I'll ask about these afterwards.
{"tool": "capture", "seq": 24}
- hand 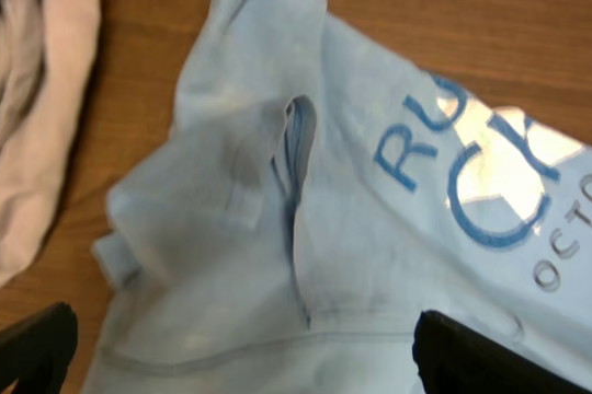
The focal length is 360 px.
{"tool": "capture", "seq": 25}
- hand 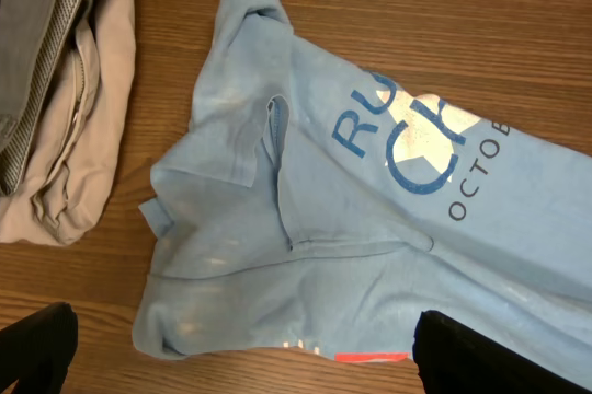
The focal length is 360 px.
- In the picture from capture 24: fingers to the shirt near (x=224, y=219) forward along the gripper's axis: 9.3 cm.
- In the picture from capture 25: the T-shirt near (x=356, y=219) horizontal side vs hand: Right.
